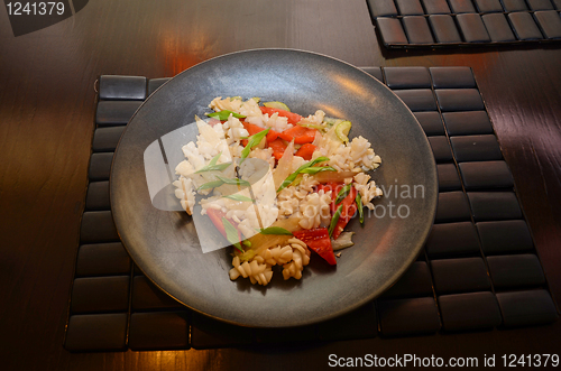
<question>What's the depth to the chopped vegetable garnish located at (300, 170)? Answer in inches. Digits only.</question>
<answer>13.9</answer>
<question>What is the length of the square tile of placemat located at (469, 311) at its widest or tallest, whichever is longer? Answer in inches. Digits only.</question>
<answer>2.0</answer>
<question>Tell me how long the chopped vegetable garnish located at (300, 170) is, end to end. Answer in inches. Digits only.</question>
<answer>2.0</answer>
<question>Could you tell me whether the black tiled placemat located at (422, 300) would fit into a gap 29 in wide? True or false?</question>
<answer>True.</answer>
